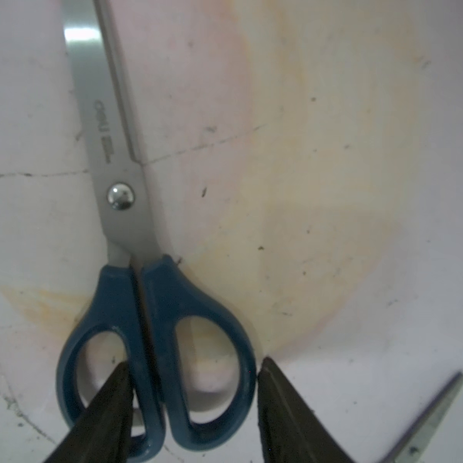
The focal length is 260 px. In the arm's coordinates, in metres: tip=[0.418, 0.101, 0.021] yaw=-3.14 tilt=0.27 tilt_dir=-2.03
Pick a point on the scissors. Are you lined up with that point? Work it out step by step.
Scissors: at (146, 296)
Going straight down, the gripper lands at: (193, 371)
Gap right in the picture ≈ -0.017 m
Gap up in the picture ≈ 0.033 m
Picture right, in the arm's axes = (cos(yaw), sin(yaw)) = (cos(-3.14), sin(-3.14)) = (-1.000, -0.002)
Picture up, in the arm's axes = (-sin(yaw), cos(yaw)) = (0.002, -1.000)
Move = gap right × picture right + gap up × picture up = -0.017 × (-1.000, -0.002) + 0.033 × (0.002, -1.000) = (0.017, -0.033) m
New position = tip + move = (0.418, 0.101) + (0.017, -0.033) = (0.435, 0.068) m
Distance to move = √(0.017² + (-0.033)²) = 0.037 m
Lined up (within 0.02 m)? 0.037 ≥ 0.02, so no
